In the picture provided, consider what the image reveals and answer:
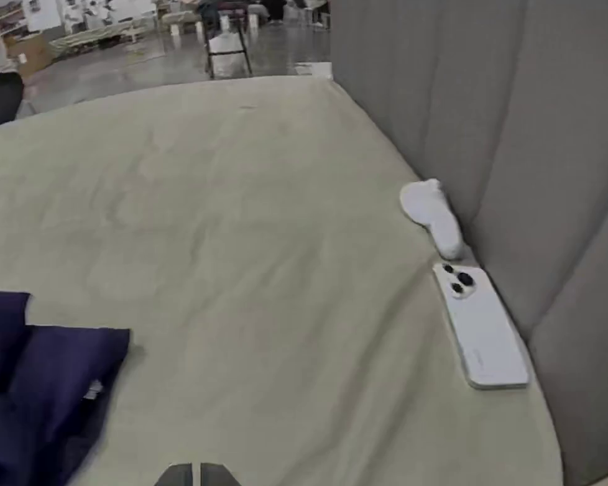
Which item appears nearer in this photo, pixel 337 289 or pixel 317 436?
pixel 317 436

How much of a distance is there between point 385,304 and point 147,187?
14.95 inches

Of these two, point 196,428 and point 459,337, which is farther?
point 459,337

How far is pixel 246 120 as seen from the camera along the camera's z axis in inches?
28.42

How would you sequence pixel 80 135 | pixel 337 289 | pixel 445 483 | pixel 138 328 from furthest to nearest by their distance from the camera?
pixel 80 135 > pixel 337 289 > pixel 138 328 > pixel 445 483

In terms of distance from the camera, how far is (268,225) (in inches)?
17.43

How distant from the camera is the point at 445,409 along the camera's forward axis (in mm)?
275

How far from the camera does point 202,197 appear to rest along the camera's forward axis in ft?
1.586

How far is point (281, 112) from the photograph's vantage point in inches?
30.15

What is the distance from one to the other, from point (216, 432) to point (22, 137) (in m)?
0.974

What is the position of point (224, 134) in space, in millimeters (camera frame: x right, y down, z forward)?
(-142, -212, 660)

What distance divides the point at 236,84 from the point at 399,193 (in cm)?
66.1

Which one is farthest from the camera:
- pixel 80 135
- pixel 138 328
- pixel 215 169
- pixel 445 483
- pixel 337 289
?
pixel 80 135

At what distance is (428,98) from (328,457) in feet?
1.620

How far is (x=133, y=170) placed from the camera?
0.547 m

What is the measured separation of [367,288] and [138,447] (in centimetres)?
27.0

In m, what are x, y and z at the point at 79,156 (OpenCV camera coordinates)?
(-0.429, -0.195, 0.602)

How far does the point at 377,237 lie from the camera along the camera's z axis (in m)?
0.443

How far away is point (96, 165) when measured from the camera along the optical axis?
1.864ft

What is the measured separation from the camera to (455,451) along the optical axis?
246mm

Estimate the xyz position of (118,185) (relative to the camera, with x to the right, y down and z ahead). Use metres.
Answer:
(-0.287, -0.102, 0.509)

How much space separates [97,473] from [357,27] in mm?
905

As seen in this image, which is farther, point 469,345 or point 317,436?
point 469,345
